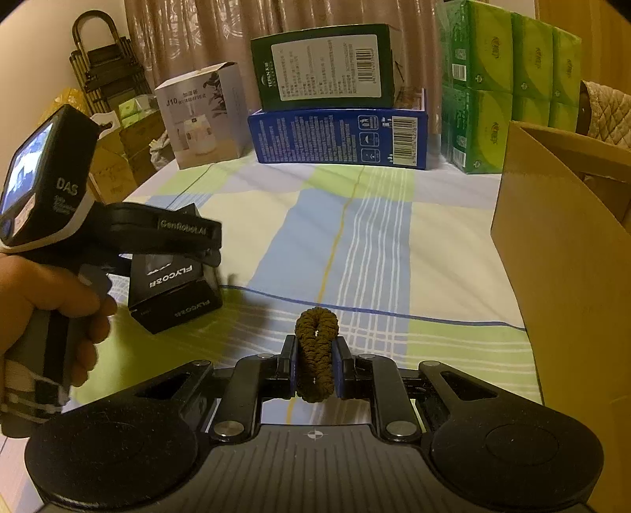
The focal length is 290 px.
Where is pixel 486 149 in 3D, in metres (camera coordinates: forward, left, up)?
(0.352, -0.251, 0.182)

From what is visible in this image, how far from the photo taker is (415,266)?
10.26 inches

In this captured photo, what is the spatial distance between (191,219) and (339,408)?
0.157m

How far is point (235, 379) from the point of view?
0.259 feet

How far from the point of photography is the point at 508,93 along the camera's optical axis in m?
0.289

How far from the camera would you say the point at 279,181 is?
1.365 feet

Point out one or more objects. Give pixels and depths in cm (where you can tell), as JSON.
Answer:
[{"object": "brown cardboard box", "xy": [564, 253], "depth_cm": 13.6}, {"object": "brown hair tie", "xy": [316, 347]}]

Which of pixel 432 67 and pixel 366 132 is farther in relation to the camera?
pixel 432 67

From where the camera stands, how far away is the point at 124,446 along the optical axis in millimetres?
43

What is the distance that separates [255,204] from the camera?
379mm

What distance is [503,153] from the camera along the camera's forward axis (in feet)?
1.157

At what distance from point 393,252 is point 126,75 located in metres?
2.027

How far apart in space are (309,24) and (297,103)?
3.617 feet

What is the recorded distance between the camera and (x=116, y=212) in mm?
144

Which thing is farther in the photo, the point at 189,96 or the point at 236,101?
the point at 236,101

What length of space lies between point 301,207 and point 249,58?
1358 millimetres

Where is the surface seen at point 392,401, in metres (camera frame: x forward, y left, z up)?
(0.068, -0.020, -0.032)

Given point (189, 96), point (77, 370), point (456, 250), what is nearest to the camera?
point (77, 370)
